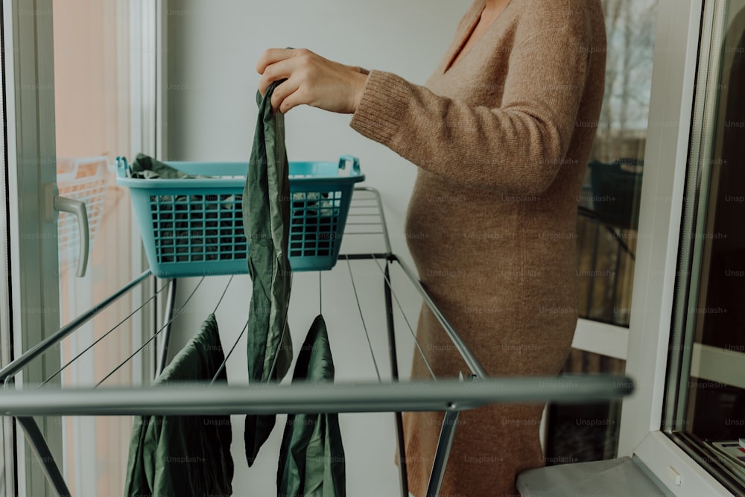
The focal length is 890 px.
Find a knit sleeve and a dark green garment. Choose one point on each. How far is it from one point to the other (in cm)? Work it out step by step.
Knit sleeve: pixel (486, 131), depth ≈ 155.5 cm
Dark green garment: pixel (267, 264), depth ≈ 149.4 cm
Offset across the image ≈ 44.2 cm
Depth offset = 155.5 − 149.4 = 6.1 cm
Distance = √(offset across the image² + depth offset²) = √(44.2² + 6.1²) = 44.6 cm
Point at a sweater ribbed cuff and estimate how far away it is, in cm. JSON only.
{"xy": [381, 106], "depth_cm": 150.9}
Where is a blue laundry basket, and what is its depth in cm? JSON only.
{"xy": [217, 216], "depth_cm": 181.6}
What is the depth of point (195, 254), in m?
1.846
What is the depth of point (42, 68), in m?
1.709
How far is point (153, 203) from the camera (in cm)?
176.9
